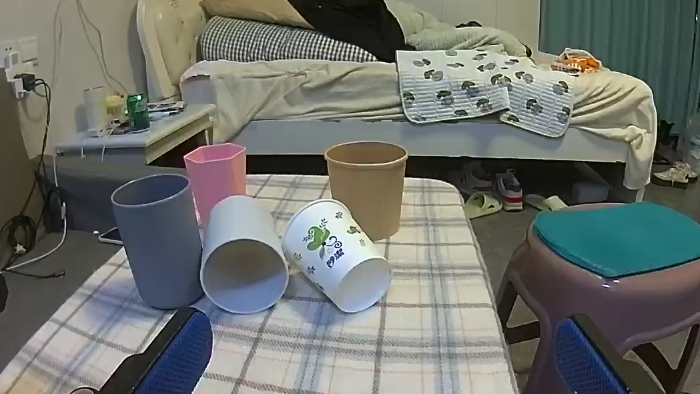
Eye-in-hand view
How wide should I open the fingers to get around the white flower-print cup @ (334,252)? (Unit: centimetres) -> 5.8 cm or so.
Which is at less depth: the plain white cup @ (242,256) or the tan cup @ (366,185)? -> That would be the plain white cup.
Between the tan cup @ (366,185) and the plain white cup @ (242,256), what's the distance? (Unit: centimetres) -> 14.0 cm or so.
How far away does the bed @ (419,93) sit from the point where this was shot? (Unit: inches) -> That's 56.6 in.
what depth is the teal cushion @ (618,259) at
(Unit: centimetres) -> Somewhere near 46.4 cm.
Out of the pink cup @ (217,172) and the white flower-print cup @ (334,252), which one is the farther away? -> The pink cup is further away.
